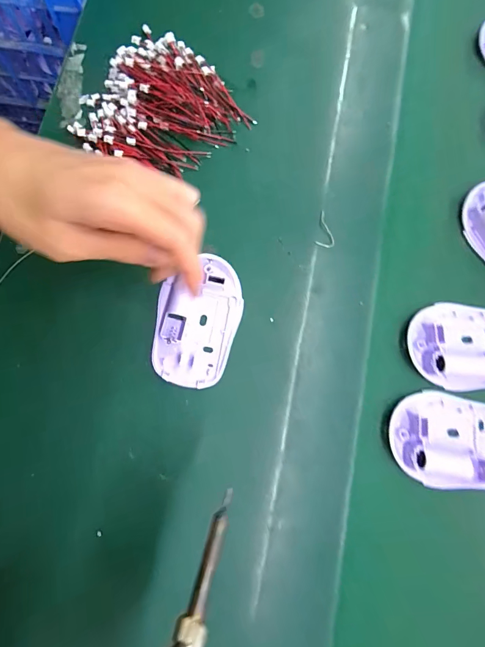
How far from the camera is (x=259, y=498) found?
28.9cm

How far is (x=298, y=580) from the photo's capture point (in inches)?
11.31

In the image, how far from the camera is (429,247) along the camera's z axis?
309 millimetres

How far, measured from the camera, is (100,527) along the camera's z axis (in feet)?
0.91

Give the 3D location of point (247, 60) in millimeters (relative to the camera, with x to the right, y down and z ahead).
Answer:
(4, -242, 294)

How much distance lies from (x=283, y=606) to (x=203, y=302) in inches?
8.10

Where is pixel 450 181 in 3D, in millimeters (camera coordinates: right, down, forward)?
(171, -125, 314)

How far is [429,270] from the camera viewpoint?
0.31m

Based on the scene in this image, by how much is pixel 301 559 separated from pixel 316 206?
0.25 metres

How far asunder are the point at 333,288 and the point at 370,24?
0.24 meters

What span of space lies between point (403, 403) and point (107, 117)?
325 mm

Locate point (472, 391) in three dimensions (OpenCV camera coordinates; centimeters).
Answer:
(16.5, 4.1, 31.2)

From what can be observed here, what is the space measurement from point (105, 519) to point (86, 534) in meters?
0.02

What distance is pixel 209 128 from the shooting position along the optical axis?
286 mm

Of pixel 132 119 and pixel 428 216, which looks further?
pixel 428 216

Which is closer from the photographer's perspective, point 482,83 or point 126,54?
point 126,54

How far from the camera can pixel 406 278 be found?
1.003 ft

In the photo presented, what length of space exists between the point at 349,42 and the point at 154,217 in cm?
27.5

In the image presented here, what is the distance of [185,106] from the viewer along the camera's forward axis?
0.912ft

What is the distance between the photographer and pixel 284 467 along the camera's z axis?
290 millimetres

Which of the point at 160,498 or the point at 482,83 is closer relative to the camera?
the point at 160,498
